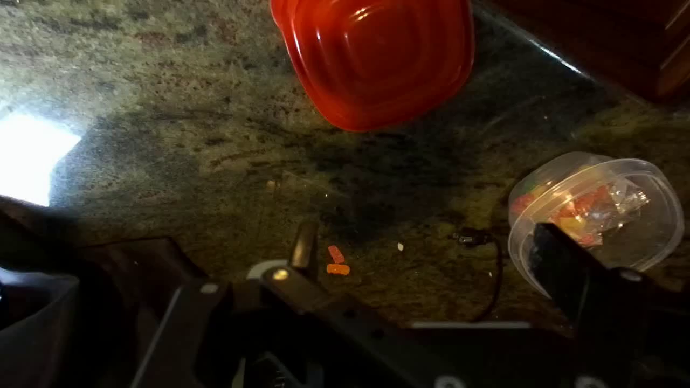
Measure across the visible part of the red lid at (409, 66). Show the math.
Physical span ≈ 16.3 cm
Opposite edges: (293, 66), (472, 66)
Apparent span = 472 − 293 = 179 px
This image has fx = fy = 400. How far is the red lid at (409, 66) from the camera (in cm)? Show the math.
Distance from the camera = focal length × physical span / apparent span = 400 × 16.3 / 179 = 36.4 cm
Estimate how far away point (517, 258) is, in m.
0.402
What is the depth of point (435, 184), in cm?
44.6
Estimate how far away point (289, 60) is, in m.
0.355
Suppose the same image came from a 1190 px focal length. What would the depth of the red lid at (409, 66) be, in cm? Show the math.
Distance from the camera = focal length × physical span / apparent span = 1190 × 16.3 / 179 = 108.4 cm
